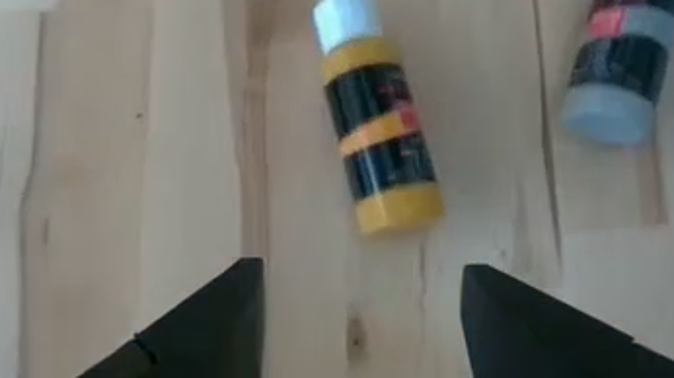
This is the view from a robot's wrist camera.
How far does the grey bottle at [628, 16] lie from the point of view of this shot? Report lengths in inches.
9.6 in.
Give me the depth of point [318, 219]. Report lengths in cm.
26.8 cm.
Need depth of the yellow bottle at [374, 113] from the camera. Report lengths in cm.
24.2 cm.
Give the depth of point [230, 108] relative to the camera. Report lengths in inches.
11.0 in.
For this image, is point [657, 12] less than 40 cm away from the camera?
Yes.
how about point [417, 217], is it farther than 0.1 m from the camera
Yes.
